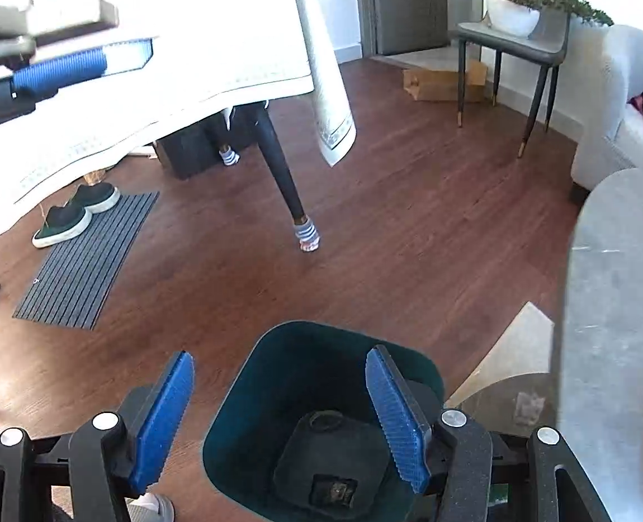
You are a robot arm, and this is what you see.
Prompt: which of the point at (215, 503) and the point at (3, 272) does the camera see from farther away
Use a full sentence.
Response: Depth comparison of the point at (215, 503) and the point at (3, 272): the farther is the point at (3, 272).

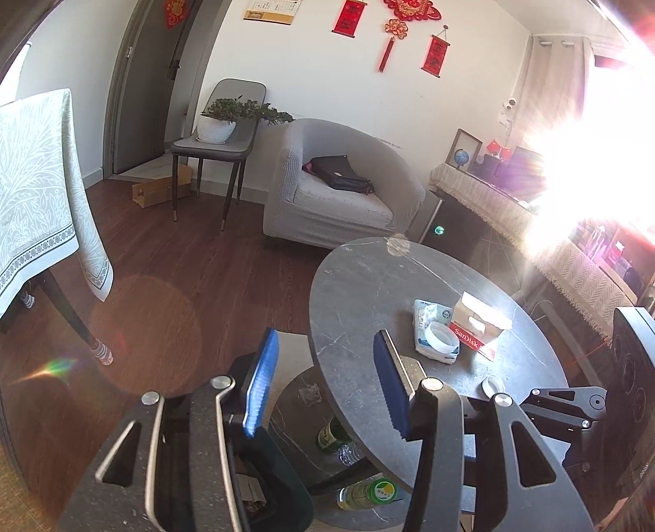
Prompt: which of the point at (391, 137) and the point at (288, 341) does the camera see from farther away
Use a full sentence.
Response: Depth comparison of the point at (391, 137) and the point at (288, 341): the farther is the point at (391, 137).

